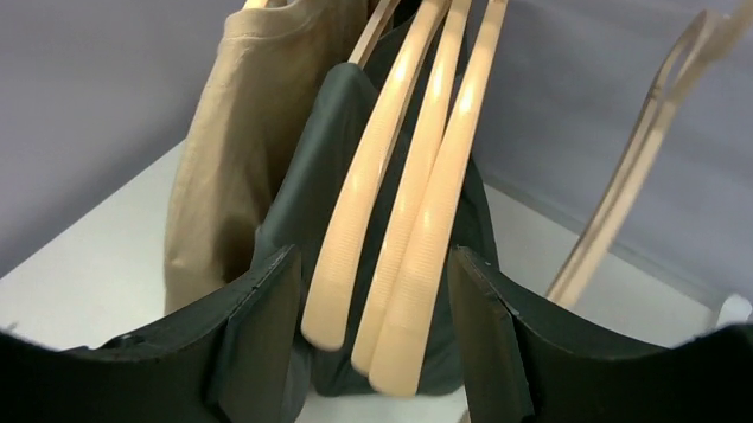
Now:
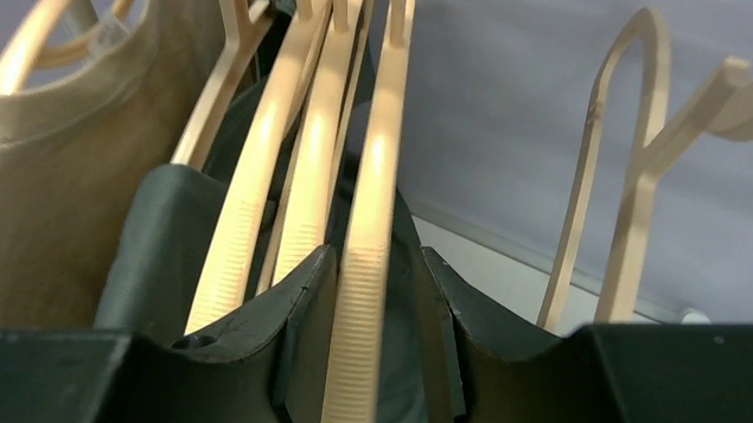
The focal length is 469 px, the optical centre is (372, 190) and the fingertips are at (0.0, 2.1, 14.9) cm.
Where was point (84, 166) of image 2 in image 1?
[280, 68]
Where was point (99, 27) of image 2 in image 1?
out of view
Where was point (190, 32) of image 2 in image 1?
out of view
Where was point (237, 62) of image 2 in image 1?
[387, 10]
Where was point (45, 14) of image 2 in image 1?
out of view
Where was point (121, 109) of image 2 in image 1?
[301, 37]
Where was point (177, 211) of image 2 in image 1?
[349, 92]
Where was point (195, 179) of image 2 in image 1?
[361, 75]
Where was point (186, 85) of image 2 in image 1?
[330, 35]
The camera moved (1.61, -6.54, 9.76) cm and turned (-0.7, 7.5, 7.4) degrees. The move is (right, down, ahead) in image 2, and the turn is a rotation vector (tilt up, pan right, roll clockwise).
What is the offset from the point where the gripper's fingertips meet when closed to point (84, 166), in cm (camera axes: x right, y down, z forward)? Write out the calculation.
Match in image 1: (280, 68)
Lens distortion: small
Without the rotation = (280, 68) rotated by (0.7, -7.5, -7.4) degrees = (198, 75)
Parallax in x = 198 - 84 = 114 px
Pixels from centre = 198 - 372 = -174 px
Depth = (focal length * move right - pixels from centre * move ahead) / parallax = (469 * 1.61 - (-174) * 9.76) / 114 = (755.09 - (-1698.24)) / 114 = 2453.33 / 114 = 21.5 cm
Right of the camera = (x - centre x) * depth / focal length = (84 - 372) * 21.5 / 469 = -13.2 cm
Down from the camera = (y - centre y) * depth / focal length = (166 - 190) * 21.5 / 469 = -1.1 cm
Offset = (right, down, depth) - fingertips = (-13.2, -1.1, 21.5) - (0.0, 2.1, 14.9) = (-13.2, -3.2, 6.6) cm
Between the fingers? no
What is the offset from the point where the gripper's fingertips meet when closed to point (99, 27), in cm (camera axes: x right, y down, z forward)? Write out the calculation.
Match in image 1: out of view, so can't triangulate
Depth by eye ≈ 22.4 cm
Right of the camera ≈ -13.3 cm
Down from the camera ≈ -7.9 cm
Offset = (right, down, depth) - fingertips = (-13.3, -7.9, 22.4) - (0.0, 2.1, 14.9) = (-13.3, -10.0, 7.5) cm
Between the fingers? no
